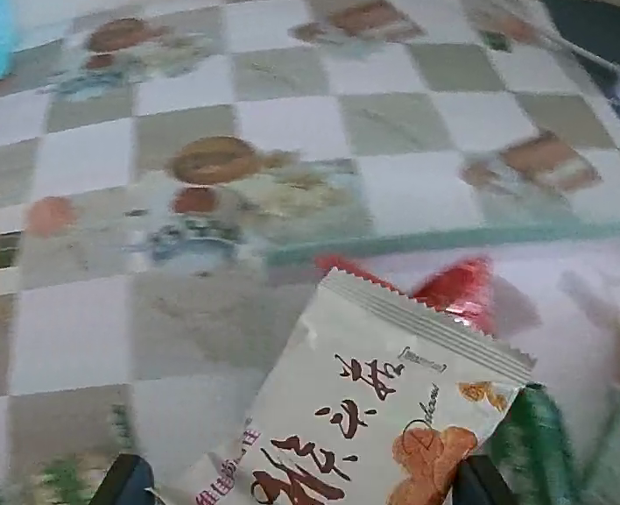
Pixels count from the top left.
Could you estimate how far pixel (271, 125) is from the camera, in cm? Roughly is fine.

34

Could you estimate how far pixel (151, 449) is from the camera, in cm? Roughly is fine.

22

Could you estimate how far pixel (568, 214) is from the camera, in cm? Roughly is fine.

31

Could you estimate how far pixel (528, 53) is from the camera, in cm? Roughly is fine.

41

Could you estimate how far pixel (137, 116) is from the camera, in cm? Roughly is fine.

34

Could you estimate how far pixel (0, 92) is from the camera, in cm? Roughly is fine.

37

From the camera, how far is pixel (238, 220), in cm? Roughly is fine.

30

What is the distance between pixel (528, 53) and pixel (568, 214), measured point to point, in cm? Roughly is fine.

17

